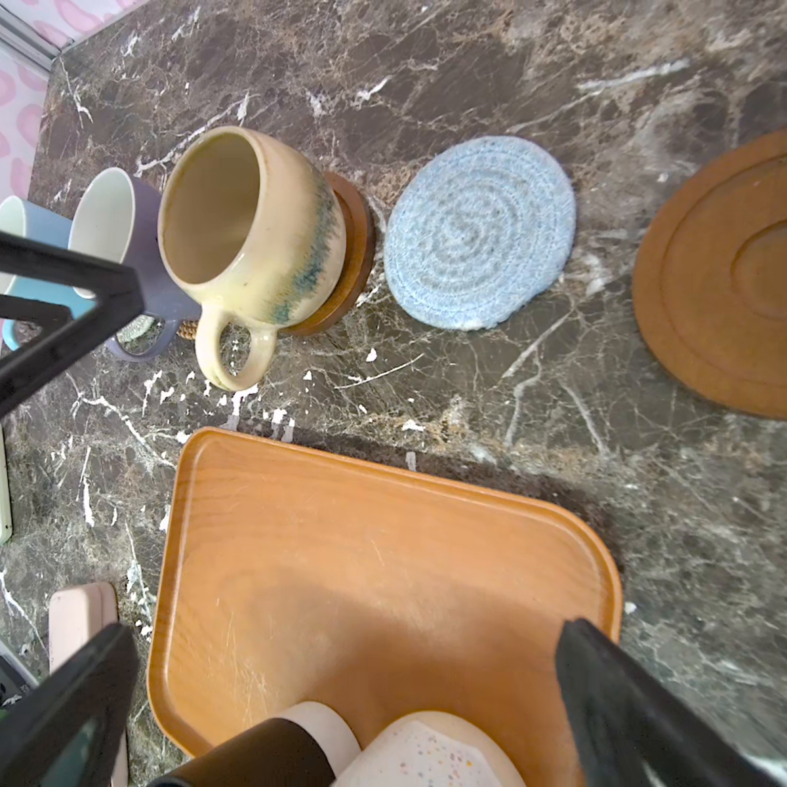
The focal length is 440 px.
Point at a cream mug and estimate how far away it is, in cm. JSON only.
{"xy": [275, 201], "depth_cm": 22.1}
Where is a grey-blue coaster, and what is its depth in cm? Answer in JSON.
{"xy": [480, 227], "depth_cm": 24.9}
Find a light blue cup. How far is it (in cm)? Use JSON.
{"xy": [25, 220], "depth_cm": 33.8}
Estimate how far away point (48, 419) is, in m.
0.51
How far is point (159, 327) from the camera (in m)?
0.42
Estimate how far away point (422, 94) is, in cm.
28.6
